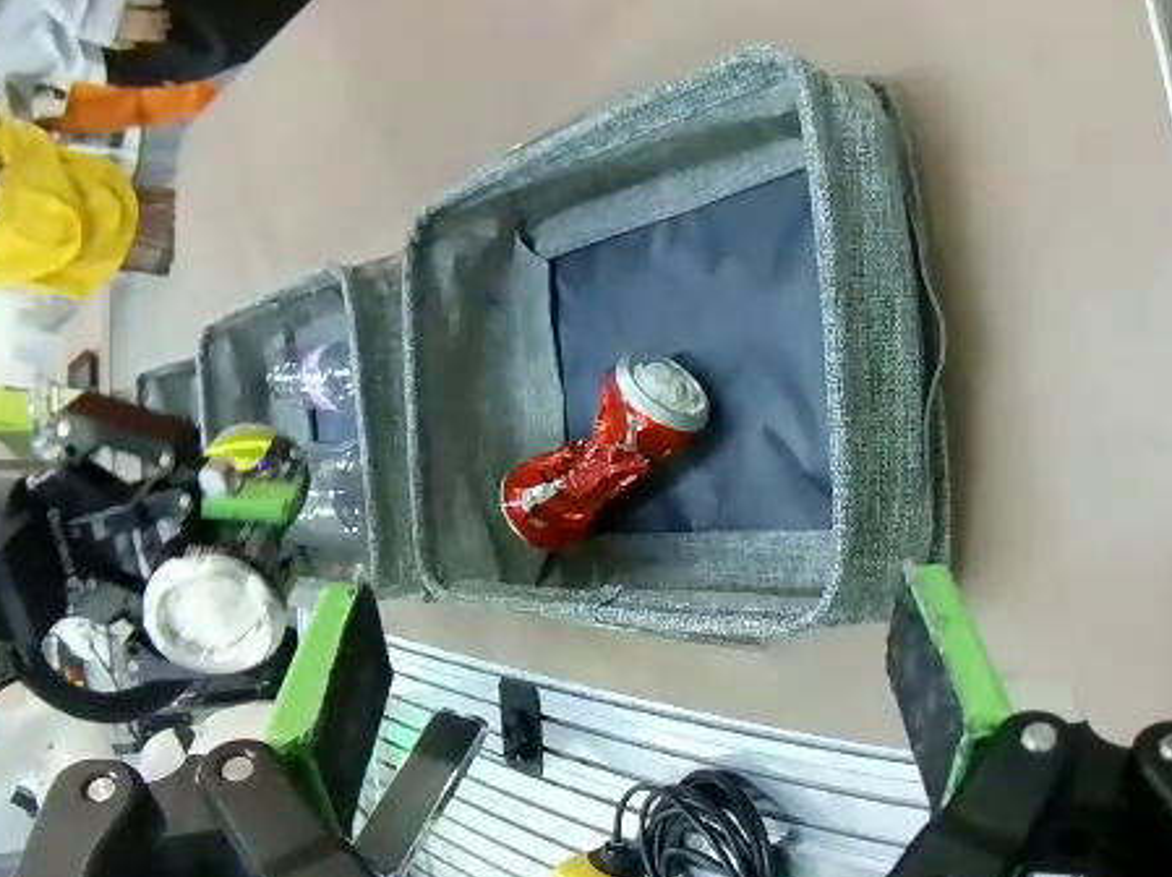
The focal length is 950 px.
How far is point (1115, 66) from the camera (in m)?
0.317
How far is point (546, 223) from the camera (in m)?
0.543
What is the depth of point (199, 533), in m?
0.360
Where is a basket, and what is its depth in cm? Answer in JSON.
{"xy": [886, 361], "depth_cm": 33.3}
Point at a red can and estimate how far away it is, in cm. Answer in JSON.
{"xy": [606, 452], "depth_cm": 46.5}
